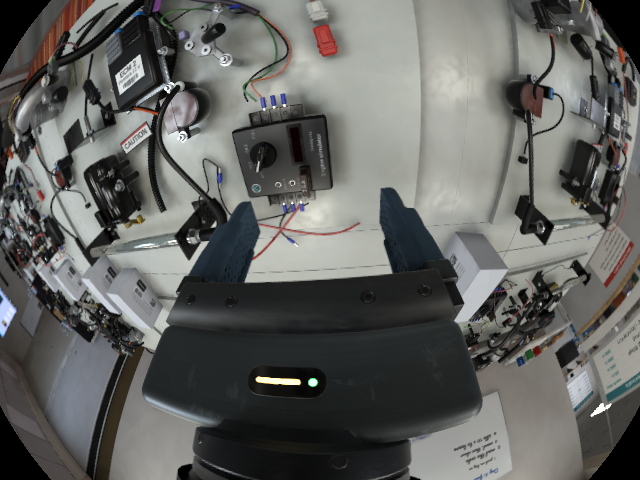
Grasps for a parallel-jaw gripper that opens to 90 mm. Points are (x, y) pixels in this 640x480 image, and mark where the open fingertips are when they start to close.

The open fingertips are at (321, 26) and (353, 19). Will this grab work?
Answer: No

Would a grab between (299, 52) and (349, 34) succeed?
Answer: Yes

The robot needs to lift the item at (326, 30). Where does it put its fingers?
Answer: [[308, 47], [341, 38]]

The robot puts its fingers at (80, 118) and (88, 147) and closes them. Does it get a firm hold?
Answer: Yes

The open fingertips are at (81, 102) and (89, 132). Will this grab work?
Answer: No

